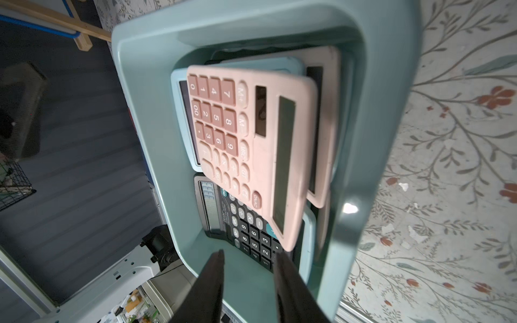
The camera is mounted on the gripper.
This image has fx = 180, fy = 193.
- how to center the jaws on the pink calculator located at x=254, y=109? left or right, up or down, how much
(in m) Count right and up as positive.
= (+0.001, +0.059)
- Lateral shift needed to align the end effector with the black calculator located at x=230, y=222 in m? Count right as positive.
= -0.031
- Need depth of the black calculator located at x=230, y=222 from the camera. (in m)
= 0.264
- Looking down the gripper's axis, how far ahead of the tips is the pink calculator located at x=254, y=109 in m?
= 0.067
